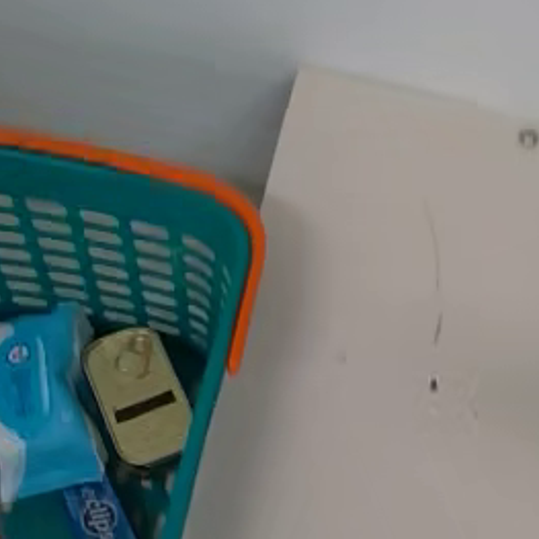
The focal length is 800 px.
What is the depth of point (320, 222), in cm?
52.4
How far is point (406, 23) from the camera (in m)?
0.524
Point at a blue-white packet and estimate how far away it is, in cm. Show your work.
Position in the image: (25, 361)
Edges: (23, 316), (42, 493)
Apparent span = √((42 - 23)² + (493 - 316)²) = 178 px
True span ≈ 12.9 cm
Depth = focal length × true span / apparent span = 800 × 12.9 / 178 = 58.0 cm
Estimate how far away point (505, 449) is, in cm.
47.4
